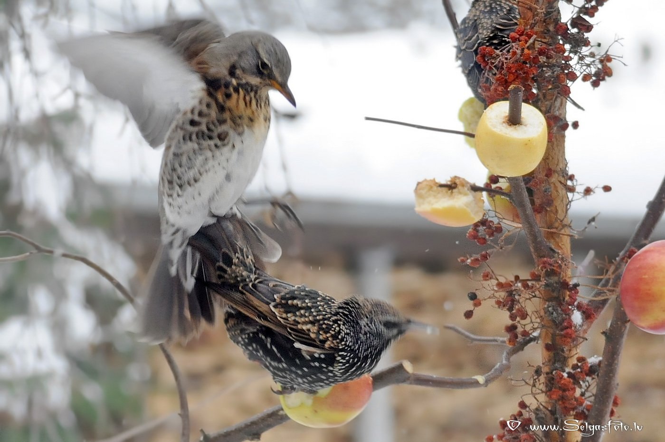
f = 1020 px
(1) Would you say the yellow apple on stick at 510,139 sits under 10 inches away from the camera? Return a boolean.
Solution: False
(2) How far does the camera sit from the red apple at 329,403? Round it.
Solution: The distance from the camera to the red apple at 329,403 is 33 inches.
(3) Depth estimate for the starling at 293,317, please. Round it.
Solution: Looking through the camera, the starling at 293,317 is about 31 inches away.
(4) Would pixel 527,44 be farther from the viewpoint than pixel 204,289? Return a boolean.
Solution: False
